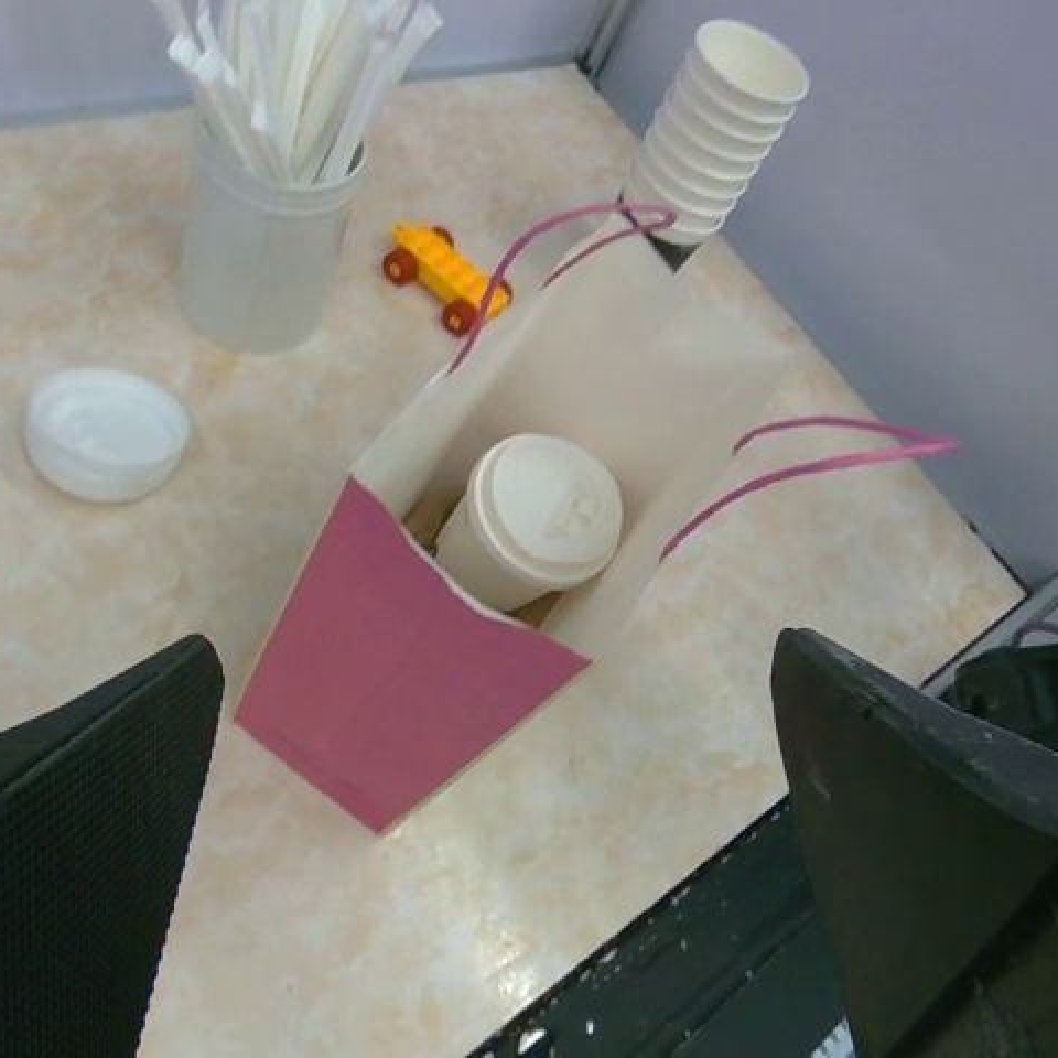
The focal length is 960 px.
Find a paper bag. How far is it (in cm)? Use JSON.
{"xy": [400, 677], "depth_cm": 39.0}
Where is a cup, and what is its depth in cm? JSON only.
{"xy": [263, 236], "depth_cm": 58.7}
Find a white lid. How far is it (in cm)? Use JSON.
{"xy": [106, 424], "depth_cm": 58.2}
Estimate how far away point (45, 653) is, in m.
0.52
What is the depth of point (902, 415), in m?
0.93
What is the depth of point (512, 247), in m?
0.83
